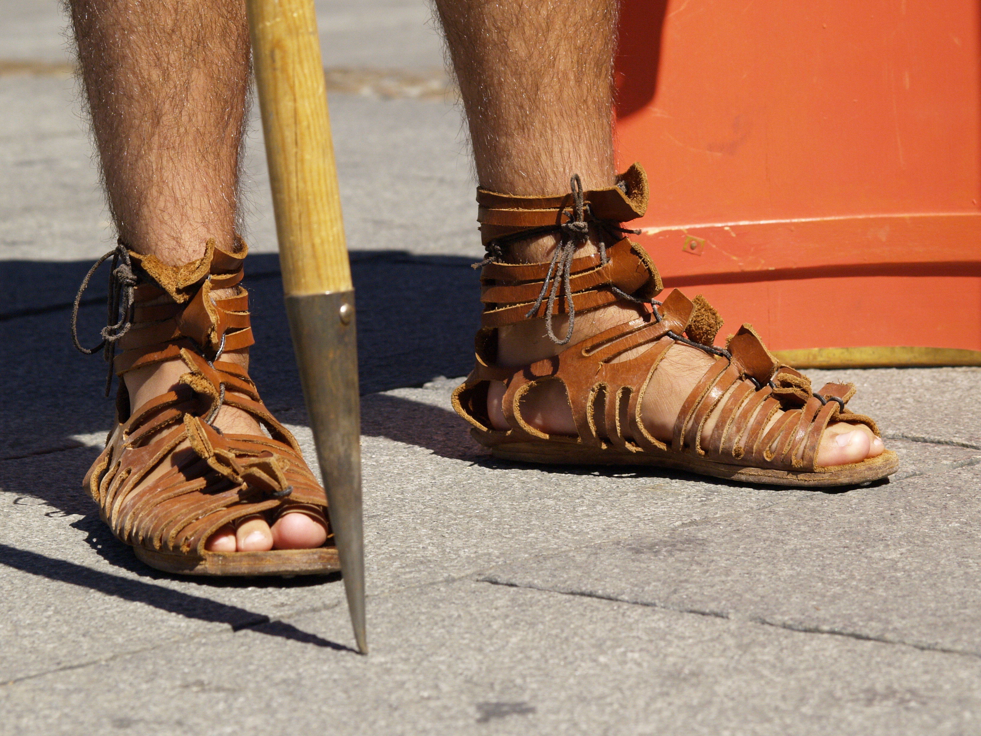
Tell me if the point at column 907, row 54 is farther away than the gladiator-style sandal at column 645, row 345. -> yes
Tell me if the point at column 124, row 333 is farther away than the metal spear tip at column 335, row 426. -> yes
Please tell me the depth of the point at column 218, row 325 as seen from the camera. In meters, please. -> 1.268 meters
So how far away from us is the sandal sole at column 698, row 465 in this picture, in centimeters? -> 130.5 centimeters
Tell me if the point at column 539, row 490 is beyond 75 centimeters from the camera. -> yes
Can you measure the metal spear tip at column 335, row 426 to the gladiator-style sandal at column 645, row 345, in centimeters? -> 34.6 centimeters
